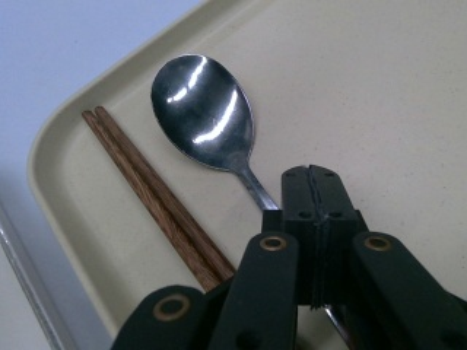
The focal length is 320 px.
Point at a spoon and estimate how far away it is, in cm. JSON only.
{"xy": [203, 113], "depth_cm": 11.0}
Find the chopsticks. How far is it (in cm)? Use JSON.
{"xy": [156, 199], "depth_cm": 12.0}
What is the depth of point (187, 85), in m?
0.111
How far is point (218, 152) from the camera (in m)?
0.125
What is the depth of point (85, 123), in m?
0.148
